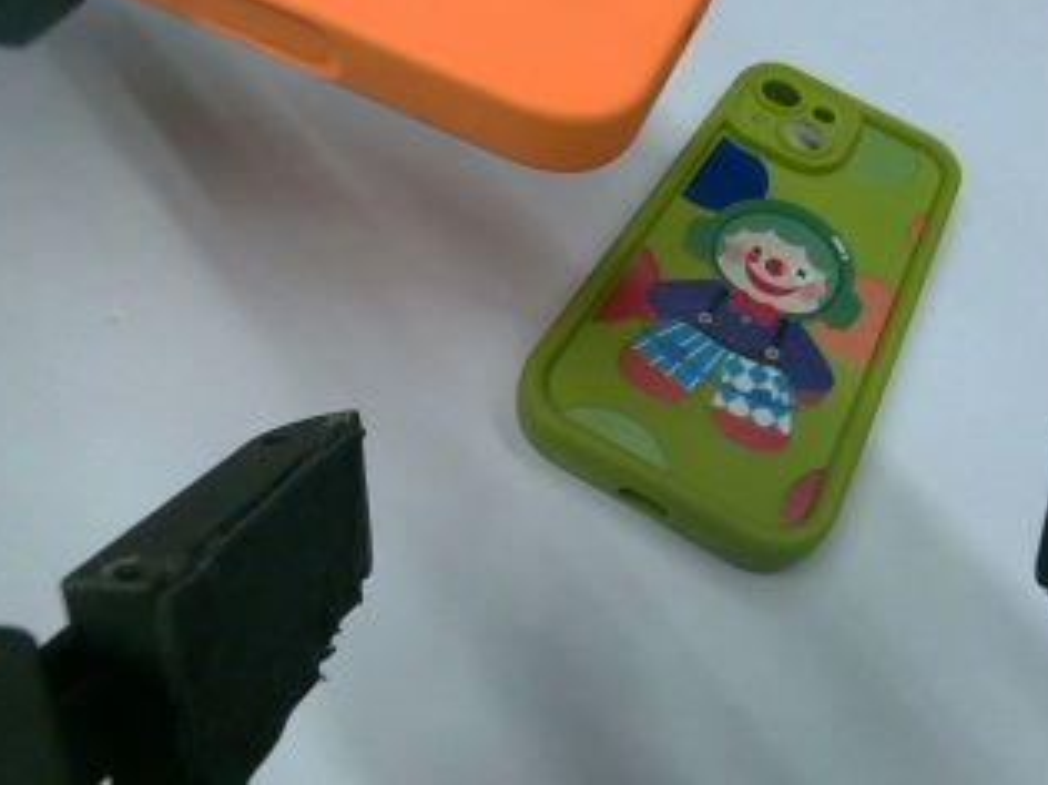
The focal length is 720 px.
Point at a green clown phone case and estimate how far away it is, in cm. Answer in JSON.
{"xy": [703, 380], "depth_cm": 16.6}
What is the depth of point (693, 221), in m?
0.190
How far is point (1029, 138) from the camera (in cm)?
24.9
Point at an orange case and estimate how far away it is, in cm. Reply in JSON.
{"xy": [530, 68], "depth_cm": 10.4}
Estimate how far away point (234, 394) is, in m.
0.158
